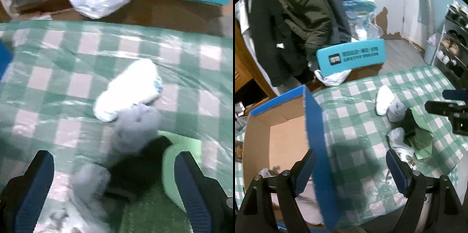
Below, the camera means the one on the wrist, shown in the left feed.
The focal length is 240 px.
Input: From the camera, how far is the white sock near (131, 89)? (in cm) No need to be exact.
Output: About 28 cm.
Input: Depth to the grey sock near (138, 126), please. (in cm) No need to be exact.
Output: Looks like 25 cm.
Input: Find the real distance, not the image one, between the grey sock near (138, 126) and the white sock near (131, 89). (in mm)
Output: roughly 50 mm
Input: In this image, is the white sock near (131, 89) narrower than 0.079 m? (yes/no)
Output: yes
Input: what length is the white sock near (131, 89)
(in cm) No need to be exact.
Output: About 9 cm.
